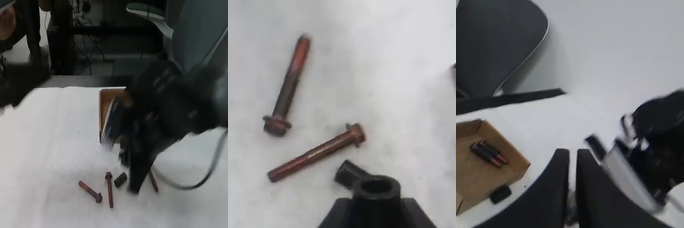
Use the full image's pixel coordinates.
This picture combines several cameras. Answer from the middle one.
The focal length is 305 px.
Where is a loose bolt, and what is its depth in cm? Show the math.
Pixel: (316, 152)
Edges: (275, 182), (362, 129)
Apparent size = sqrt((362 - 275)^2 + (182 - 129)^2) = 102 px
Real size ≈ 7.3 cm
Distance from the camera = focal length * real size / apparent size = 305 * 7.3 / 102 = 21.8 cm
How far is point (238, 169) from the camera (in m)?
0.22
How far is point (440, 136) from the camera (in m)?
0.25
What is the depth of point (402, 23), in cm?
24.9
